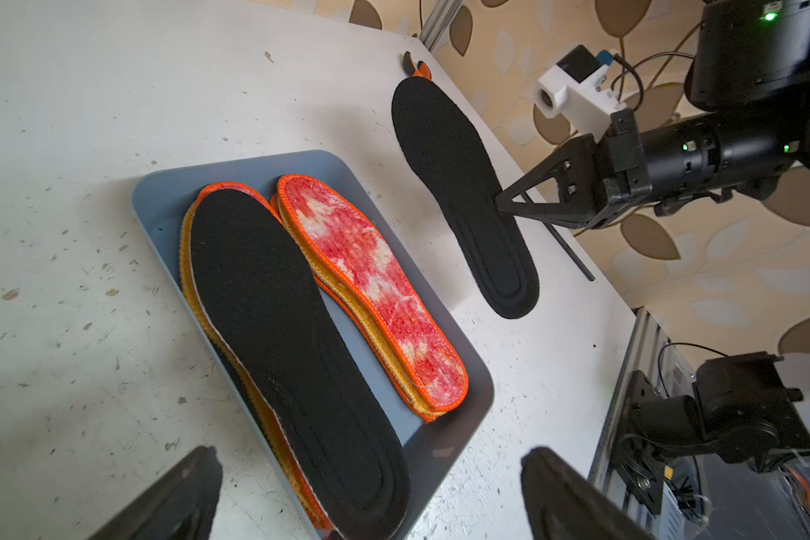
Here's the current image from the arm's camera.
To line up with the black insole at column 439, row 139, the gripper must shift right.
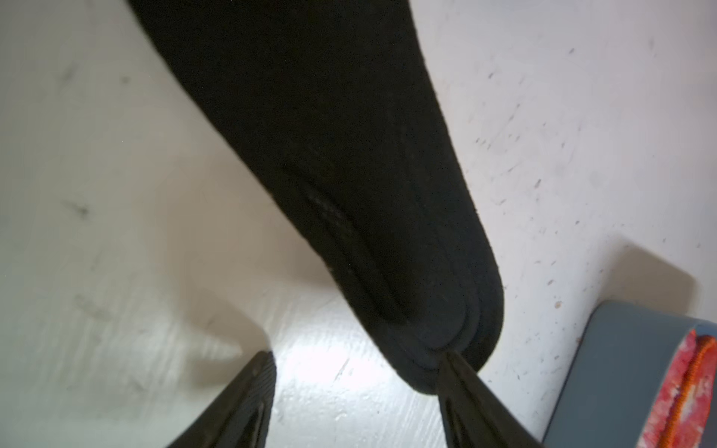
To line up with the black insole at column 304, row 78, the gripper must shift left.
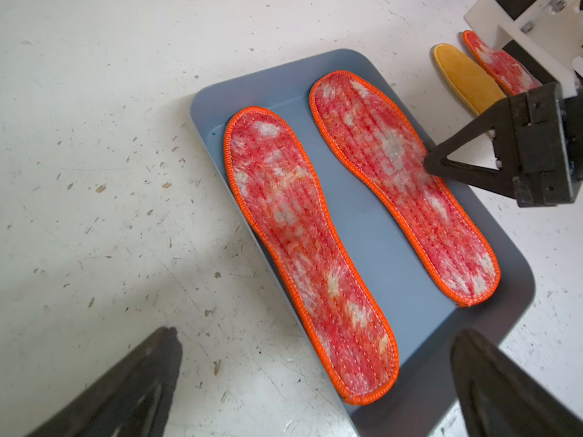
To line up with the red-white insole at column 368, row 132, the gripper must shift right.
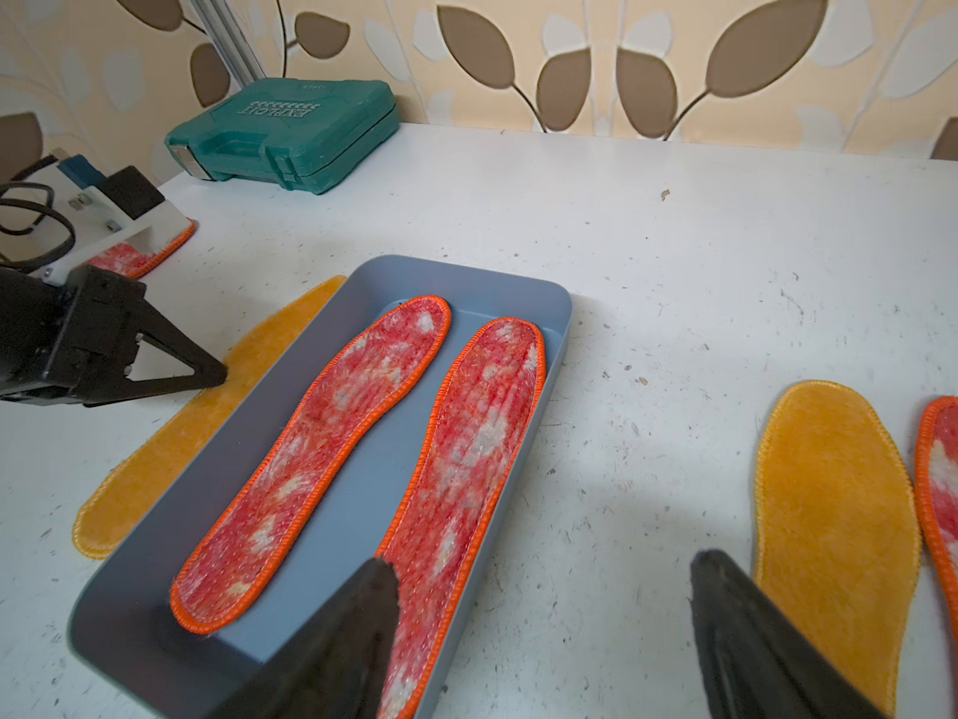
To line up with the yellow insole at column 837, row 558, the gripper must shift right.
